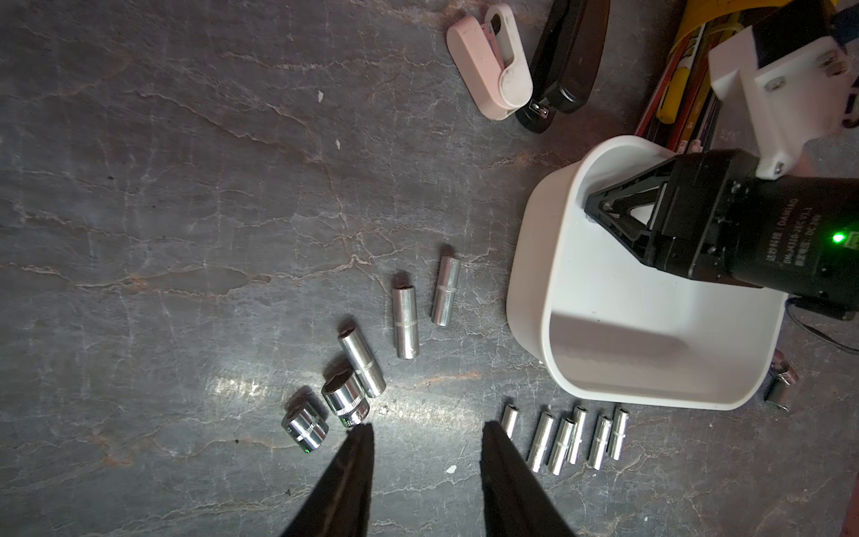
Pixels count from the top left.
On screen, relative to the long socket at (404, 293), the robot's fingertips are lower.
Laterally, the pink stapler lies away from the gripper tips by 0.042 meters to the right.
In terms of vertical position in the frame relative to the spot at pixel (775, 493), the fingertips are further up.
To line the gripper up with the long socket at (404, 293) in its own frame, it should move 0.016 meters to the left and 0.024 meters down.
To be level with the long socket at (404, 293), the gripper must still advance 0.119 meters.
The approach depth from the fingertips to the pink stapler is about 0.180 meters.
